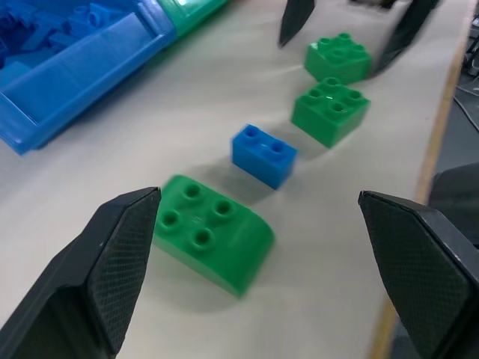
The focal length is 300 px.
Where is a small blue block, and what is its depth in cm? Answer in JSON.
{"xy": [266, 157], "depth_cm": 15.0}
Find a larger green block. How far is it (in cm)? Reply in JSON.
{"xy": [338, 57], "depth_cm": 19.5}
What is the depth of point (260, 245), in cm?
12.8
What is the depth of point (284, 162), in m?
0.149
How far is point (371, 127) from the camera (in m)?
0.187
